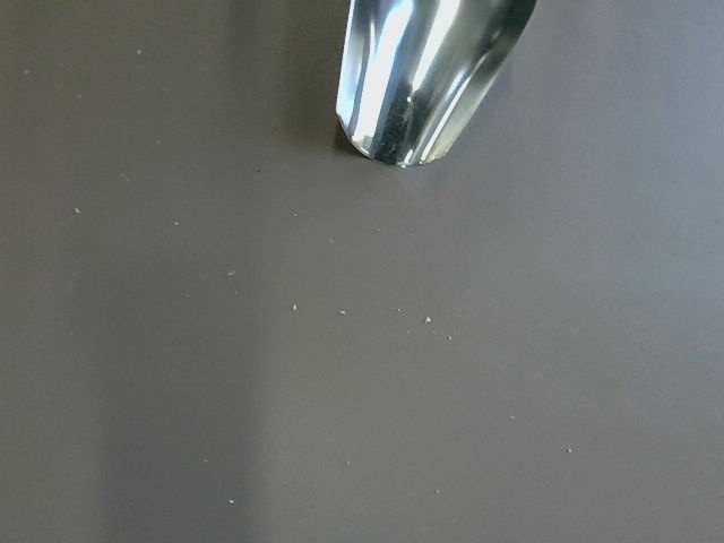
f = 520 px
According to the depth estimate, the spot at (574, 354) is 0.325 m from the camera.
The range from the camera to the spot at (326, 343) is 0.315 m.
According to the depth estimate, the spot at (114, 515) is 0.310 m from the camera.
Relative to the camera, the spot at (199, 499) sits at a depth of 0.313 m.
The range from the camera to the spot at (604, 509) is 0.329 m.
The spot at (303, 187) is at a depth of 0.311 m.
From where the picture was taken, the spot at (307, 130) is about 0.310 m away.
